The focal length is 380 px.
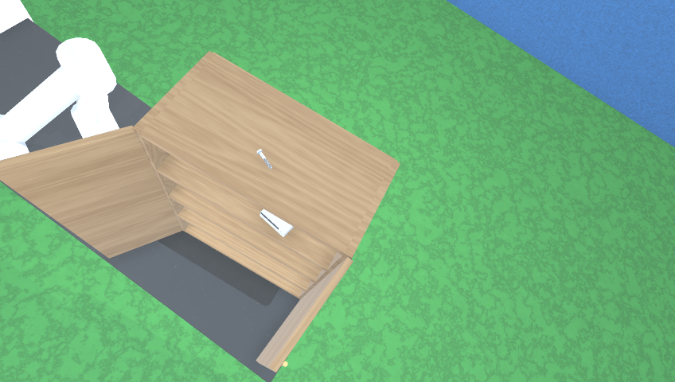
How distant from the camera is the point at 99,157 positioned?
0.729m

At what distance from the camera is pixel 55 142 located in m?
1.300

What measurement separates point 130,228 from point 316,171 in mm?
642

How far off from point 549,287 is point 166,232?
7.826 ft

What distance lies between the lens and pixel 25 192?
716mm

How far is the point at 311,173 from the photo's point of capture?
0.757 metres

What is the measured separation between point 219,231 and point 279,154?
1.611ft

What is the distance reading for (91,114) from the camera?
110.1cm

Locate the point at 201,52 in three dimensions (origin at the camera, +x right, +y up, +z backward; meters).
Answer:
(-0.927, 0.944, -2.585)

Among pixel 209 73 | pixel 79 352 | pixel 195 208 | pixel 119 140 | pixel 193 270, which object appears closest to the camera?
pixel 119 140

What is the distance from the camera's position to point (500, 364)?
2221 millimetres

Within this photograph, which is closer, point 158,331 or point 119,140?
point 119,140

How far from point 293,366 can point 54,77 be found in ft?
5.368

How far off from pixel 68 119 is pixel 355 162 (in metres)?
1.150

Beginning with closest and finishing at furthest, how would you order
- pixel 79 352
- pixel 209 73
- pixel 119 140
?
pixel 119 140, pixel 209 73, pixel 79 352

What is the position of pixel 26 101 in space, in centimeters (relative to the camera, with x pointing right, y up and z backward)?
(-83.4, 24.0, -101.5)

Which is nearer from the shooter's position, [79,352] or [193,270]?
[193,270]

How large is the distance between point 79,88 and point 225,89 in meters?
0.476

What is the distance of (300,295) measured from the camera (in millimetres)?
1242

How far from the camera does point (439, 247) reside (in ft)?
7.969

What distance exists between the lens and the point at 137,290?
1.937 metres

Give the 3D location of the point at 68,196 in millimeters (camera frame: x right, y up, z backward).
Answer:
(-566, -13, -795)

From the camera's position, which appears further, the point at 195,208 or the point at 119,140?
the point at 195,208
